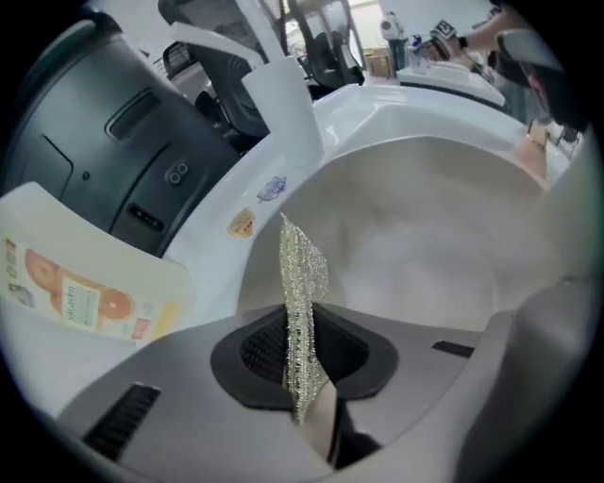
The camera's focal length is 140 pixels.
<question>The surface at [233, 140] is further than the surface at [277, 114] by how much (centimeters)? Answer in a sentence.</question>
<answer>How much farther the surface at [233, 140] is than the surface at [277, 114] from the camera: 34.4 cm.</answer>
<question>Is the surface at [358, 245] more than 30 cm from where the picture was taken? (yes/no)</question>
<answer>No</answer>
<question>camera to the surface at [253, 245] distance pls
Measure in centimeters. Answer in a sentence.</question>
<answer>The camera sees the surface at [253, 245] at a depth of 12.4 cm.</answer>
<question>Range to the surface at [280, 170] (centimeters)? Answer in a sentence.</question>
<answer>Looking through the camera, the surface at [280, 170] is about 17.2 cm away.</answer>
<question>Give me the range from the camera to the surface at [248, 135]. Measure in centimeters. Answer in a sentence.</question>
<answer>Seen from the camera, the surface at [248, 135] lies at a depth of 42.3 cm.</answer>
<question>How far into the scene is the surface at [233, 160], counting from the camera (centimeters)? Answer in a sentence.</question>
<answer>The picture puts the surface at [233, 160] at a depth of 35.6 cm.</answer>
